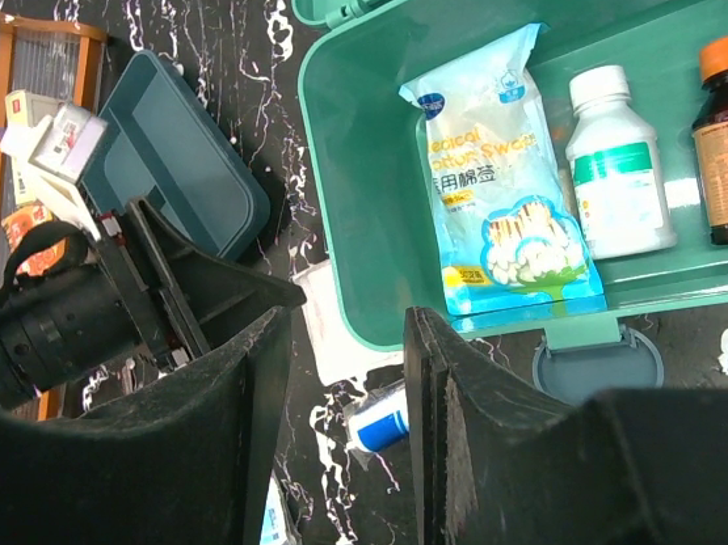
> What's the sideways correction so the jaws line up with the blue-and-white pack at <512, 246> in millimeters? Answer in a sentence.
My estimate is 87 mm right.
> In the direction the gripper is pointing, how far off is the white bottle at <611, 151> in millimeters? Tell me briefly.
122 mm forward.
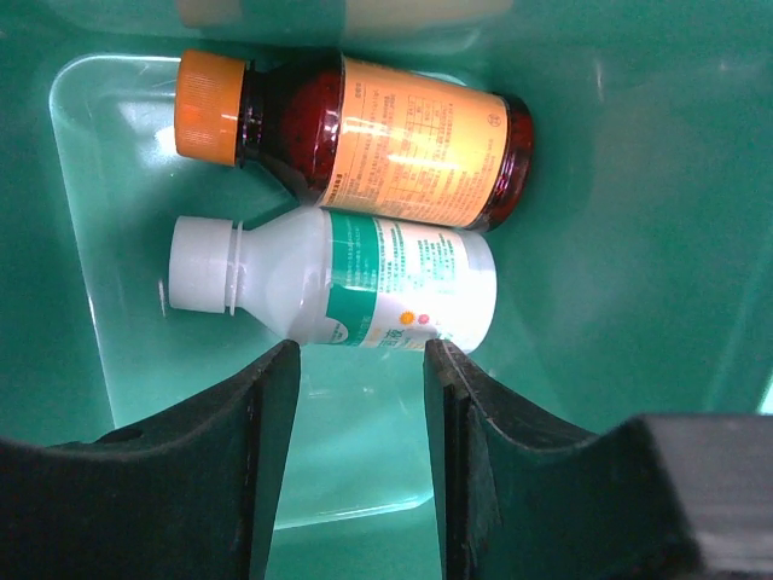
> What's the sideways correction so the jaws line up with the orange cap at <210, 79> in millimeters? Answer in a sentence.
My estimate is 37 mm left.
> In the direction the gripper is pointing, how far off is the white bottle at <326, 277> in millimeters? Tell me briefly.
8 mm forward.
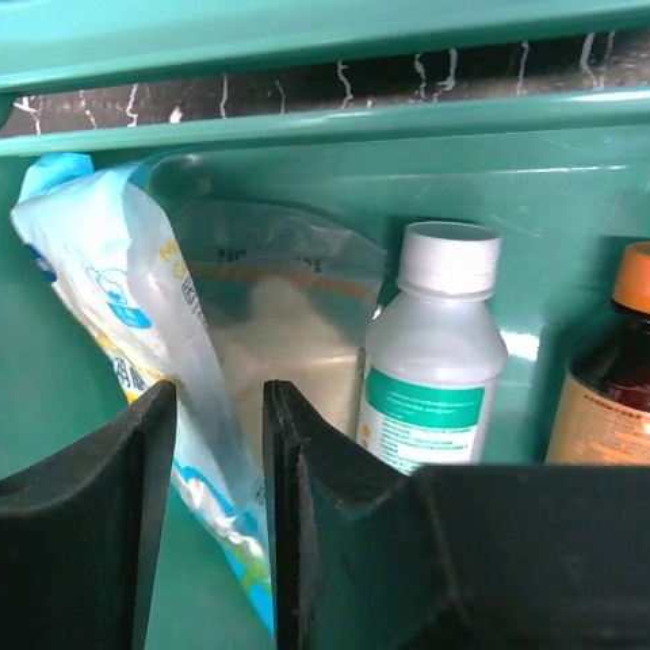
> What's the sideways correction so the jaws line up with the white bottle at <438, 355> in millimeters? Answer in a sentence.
My estimate is 66 mm right.
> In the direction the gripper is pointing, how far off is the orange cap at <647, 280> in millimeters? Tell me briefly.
19 mm forward.
